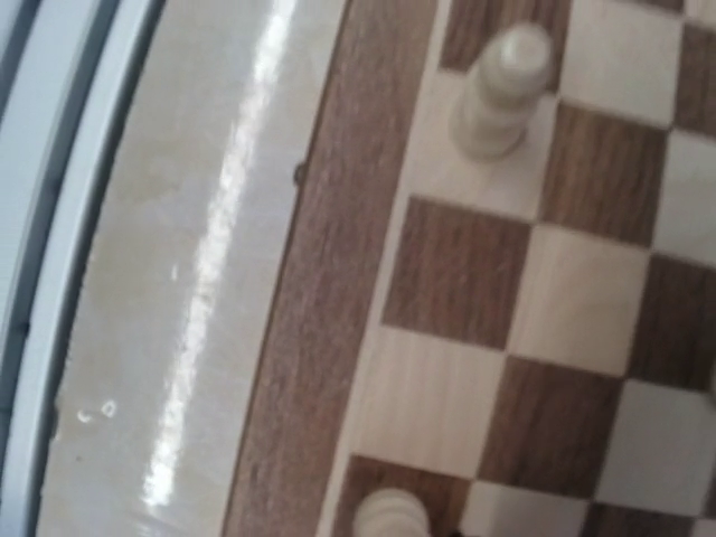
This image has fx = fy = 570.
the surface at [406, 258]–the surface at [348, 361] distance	1.1 in
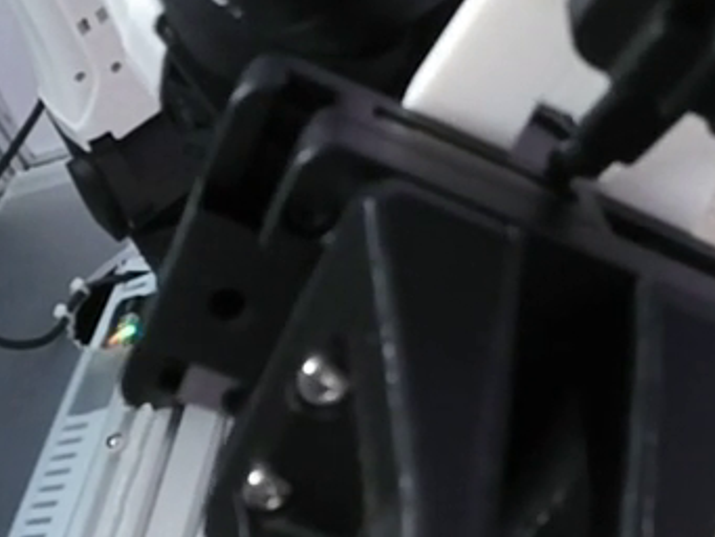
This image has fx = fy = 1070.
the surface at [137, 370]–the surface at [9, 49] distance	27.8 in
